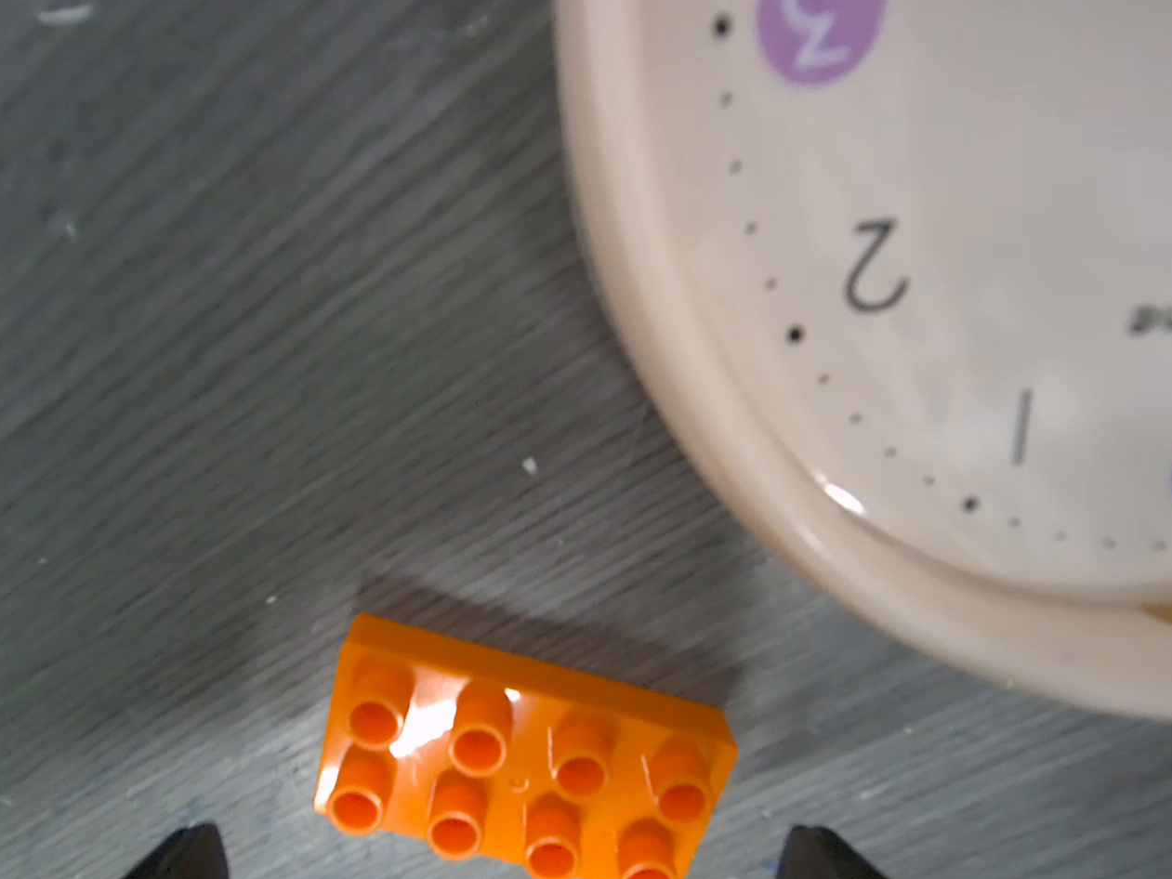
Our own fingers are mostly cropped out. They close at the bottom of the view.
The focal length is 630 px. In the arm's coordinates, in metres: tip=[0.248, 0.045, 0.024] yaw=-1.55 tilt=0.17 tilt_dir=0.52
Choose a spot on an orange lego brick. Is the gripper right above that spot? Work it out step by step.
Orange lego brick: at (487, 754)
Where the gripper would land: (529, 832)
Gap right in the image ≈ -0.007 m
Gap up in the image ≈ 0.013 m
Image right, in the arm's axes = (cos(yaw), sin(yaw)) = (cos(-1.55), sin(-1.55)) = (0.021, -1.000)
Image up, in the arm's axes = (-sin(yaw), cos(yaw)) = (1.000, 0.021)
Move = gap right × image right + gap up × image up = -0.007 × (0.021, -1.000) + 0.013 × (1.000, 0.021) = (0.013, 0.007) m
New position = tip + move = (0.248, 0.045) + (0.013, 0.007) = (0.261, 0.052) m
Distance to move = √(0.013² + 0.007²) = 0.015 m
Lined up (within 0.02 m)? 0.015 < 0.02, so yes
